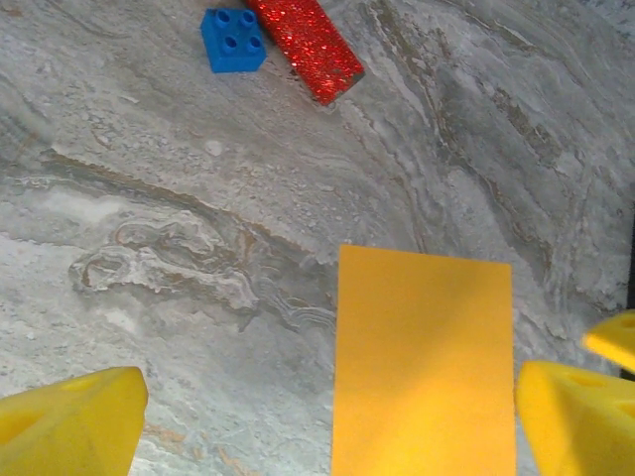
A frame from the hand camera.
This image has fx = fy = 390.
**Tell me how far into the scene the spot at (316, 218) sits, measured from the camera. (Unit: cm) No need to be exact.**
28 cm.

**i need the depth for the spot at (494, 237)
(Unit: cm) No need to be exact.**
37 cm.

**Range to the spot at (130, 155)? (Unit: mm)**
223 mm.

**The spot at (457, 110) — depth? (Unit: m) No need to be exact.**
0.36 m.

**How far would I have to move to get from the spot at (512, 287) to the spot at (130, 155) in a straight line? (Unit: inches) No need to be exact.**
14 in.

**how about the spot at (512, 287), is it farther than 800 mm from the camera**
No.

